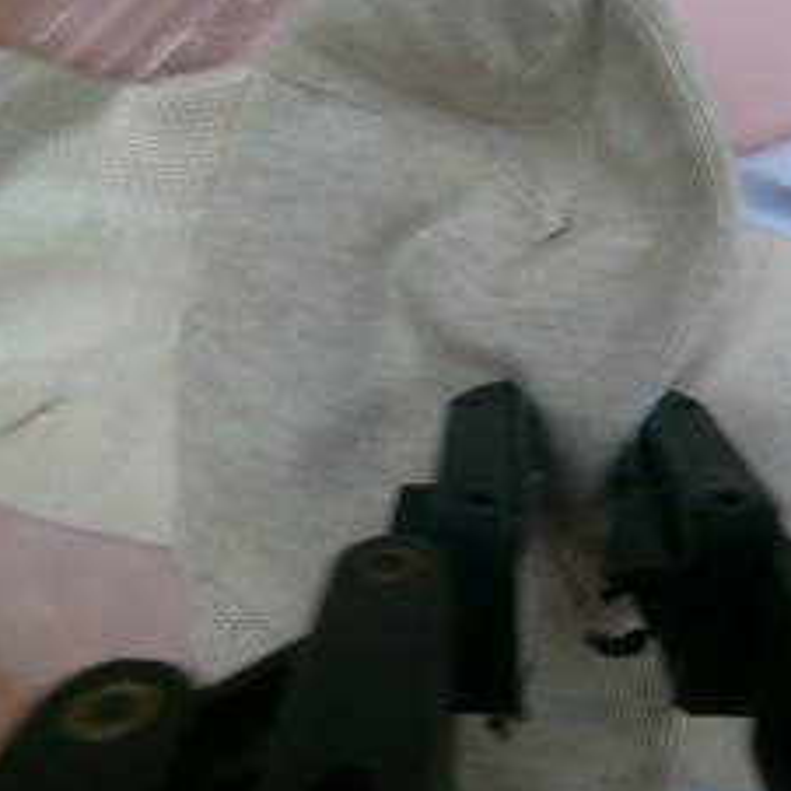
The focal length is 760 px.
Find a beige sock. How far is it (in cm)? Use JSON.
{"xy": [50, 190], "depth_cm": 11.4}
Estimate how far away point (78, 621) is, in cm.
12.9
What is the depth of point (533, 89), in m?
0.084
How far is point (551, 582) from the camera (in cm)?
9.2
